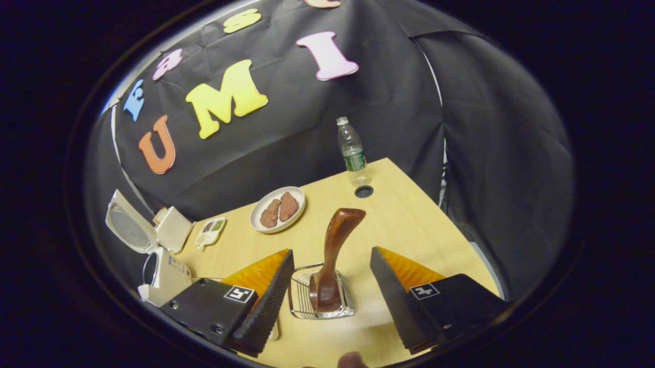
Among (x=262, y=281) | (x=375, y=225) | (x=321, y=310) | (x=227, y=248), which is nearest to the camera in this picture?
(x=262, y=281)

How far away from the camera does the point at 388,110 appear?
23.24 inches

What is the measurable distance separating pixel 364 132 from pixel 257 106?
454 mm

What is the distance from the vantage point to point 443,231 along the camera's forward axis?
26.1cm

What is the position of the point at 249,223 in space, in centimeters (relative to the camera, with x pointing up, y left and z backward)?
(-14.0, 27.6, -51.5)

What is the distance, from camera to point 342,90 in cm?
53.8

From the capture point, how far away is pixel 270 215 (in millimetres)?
499

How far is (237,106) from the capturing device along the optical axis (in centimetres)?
51.8

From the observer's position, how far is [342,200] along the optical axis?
0.464m

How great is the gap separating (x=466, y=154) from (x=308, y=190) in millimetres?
748

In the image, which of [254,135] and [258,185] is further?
[258,185]

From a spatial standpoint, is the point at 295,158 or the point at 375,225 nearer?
the point at 375,225

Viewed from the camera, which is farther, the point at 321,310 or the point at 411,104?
the point at 411,104

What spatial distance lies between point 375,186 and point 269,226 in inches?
13.23

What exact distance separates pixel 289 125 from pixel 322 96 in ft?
0.603

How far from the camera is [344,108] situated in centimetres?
57.8

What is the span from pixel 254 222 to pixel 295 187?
194mm

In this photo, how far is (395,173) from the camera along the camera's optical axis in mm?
483

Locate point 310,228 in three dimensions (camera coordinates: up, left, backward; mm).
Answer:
(-119, 46, -411)

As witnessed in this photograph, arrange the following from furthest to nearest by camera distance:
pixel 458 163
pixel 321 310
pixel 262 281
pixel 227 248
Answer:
pixel 458 163 > pixel 227 248 > pixel 321 310 > pixel 262 281

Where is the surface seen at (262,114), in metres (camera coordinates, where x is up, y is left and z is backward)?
(0.329, 0.262, -0.553)

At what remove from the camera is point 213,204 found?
0.698 metres

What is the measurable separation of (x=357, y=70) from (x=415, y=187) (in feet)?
1.830
